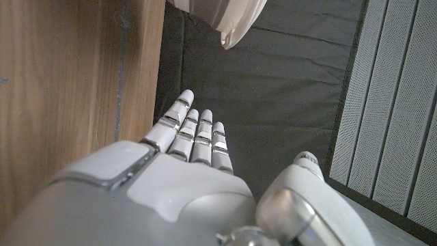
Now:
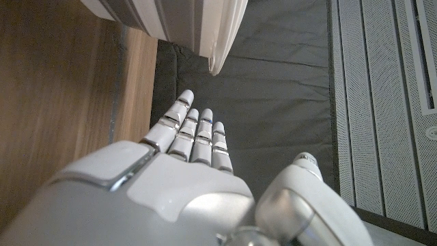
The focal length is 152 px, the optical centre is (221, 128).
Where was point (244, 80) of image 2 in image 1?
[254, 54]
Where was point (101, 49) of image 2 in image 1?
[104, 31]
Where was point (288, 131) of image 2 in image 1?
[290, 112]
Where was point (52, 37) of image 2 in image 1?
[60, 33]
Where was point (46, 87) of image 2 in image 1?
[60, 80]
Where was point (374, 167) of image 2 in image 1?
[376, 154]
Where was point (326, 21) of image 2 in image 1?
out of view
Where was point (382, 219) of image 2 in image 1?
[368, 200]
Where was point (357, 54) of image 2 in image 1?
[399, 26]
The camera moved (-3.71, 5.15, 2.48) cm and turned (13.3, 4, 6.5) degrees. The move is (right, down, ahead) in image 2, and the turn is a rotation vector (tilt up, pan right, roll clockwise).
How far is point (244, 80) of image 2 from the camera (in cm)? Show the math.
Match in image 1: (254, 54)
Lens distortion: small, but non-square pixels can throw off triangulation
Depth by eye ≈ 66.3 cm
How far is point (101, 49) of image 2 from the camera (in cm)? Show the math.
Match in image 1: (104, 31)
Lens distortion: small, but non-square pixels can throw off triangulation
Depth by eye ≈ 25.1 cm
